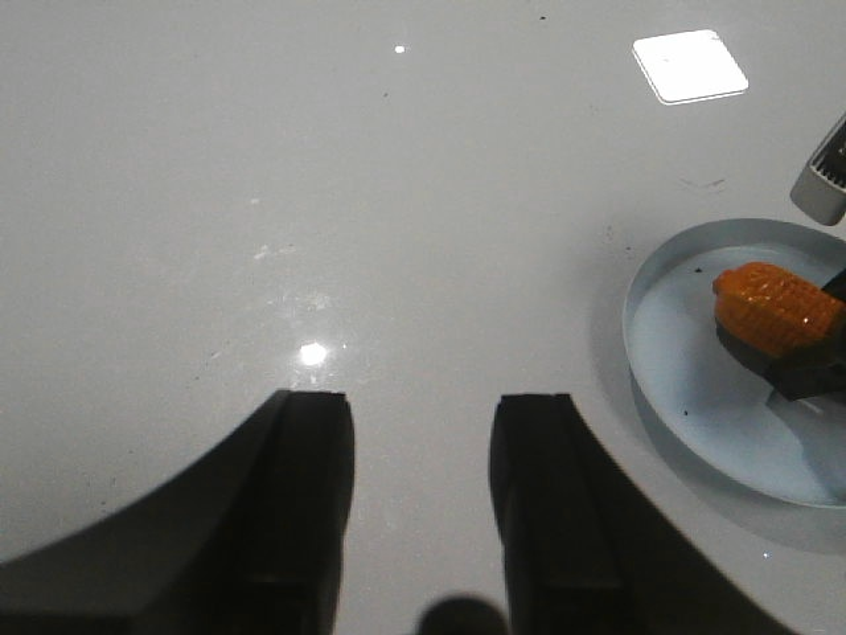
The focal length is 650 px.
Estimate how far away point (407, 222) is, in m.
0.46
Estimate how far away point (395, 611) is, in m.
0.32
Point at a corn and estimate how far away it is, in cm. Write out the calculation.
Pixel: (768, 307)
Edge pixels: (753, 347), (793, 274)
Size in the image = sqrt((793 - 753)^2 + (347 - 274)^2) = 83 px
Real size: about 4.7 cm
Depth = focal length * real size / size in the image = 650 * 4.7 / 83 = 36.8 cm
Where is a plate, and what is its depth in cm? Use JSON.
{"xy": [780, 446], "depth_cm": 36.2}
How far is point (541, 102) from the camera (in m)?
0.52
